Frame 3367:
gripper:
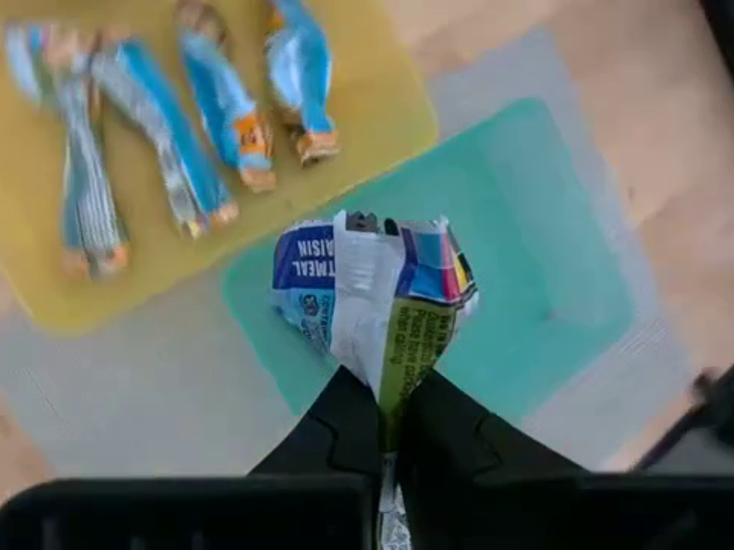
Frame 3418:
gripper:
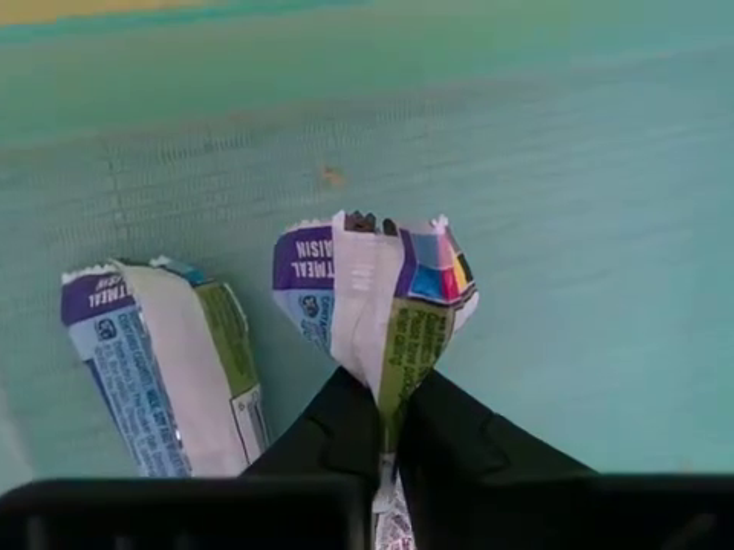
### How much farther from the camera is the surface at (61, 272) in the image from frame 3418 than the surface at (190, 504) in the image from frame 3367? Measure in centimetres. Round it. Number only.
8

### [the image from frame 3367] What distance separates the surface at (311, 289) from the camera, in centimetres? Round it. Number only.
9

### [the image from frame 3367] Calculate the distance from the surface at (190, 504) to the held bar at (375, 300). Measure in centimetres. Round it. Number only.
5

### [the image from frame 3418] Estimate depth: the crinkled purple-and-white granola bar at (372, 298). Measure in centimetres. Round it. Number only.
8

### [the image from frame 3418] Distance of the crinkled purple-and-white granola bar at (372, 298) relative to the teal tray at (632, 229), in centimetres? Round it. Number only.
11

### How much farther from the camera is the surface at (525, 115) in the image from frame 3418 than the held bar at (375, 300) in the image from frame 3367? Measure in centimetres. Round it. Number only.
6

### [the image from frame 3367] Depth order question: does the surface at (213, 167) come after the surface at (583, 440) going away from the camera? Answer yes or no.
No

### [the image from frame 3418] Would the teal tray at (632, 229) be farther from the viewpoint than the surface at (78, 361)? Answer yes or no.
Yes

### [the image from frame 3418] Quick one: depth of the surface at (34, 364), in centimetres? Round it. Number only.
12

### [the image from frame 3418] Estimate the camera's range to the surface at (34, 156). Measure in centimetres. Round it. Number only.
11

